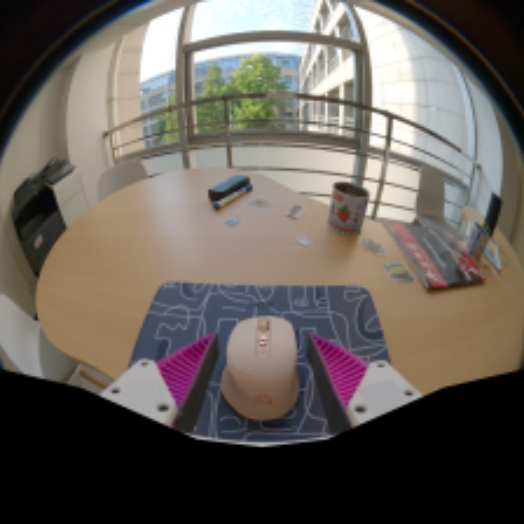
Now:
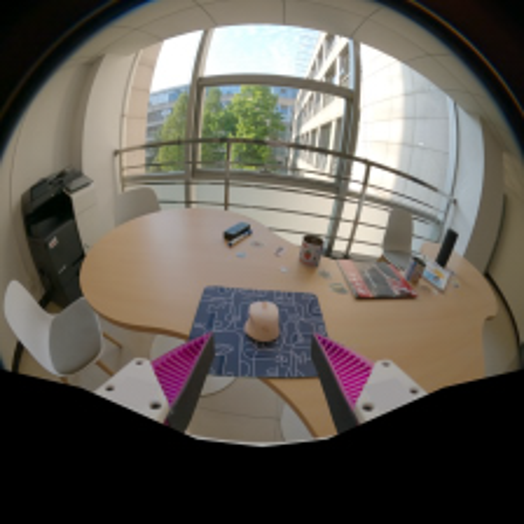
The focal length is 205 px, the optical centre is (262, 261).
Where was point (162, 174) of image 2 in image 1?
[156, 146]
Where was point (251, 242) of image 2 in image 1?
[251, 201]
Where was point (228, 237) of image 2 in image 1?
[214, 197]
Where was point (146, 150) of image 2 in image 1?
[135, 125]
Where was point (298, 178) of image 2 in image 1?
[311, 134]
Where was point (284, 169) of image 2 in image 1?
[294, 125]
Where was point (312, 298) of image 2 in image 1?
[362, 297]
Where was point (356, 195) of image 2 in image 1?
[379, 151]
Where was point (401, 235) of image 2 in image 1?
[433, 197]
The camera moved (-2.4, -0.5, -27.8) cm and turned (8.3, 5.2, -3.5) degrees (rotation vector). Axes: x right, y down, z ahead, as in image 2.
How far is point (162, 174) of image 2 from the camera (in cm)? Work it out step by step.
Same point in image 1: (156, 146)
Lens distortion: too large to triangulate
Depth: about 185.2 cm
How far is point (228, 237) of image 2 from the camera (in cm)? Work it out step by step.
Same point in image 1: (214, 197)
Lens distortion: small
Corrected for the turn = (214, 197) rotated by (-8.3, -5.2, 3.5) degrees = (199, 224)
Disparity in x = 199 - 228 = -29 px
Pixels from centre = 199 - 262 = -63 px
Depth = (focal length * move right - pixels from centre * move ahead) / disparity = (205 * (-2.4) - (-63) * (-27.8)) / (-29) = (-492 - 1751.4) / (-29) = -2243.4 / (-29) = 77.4 cm
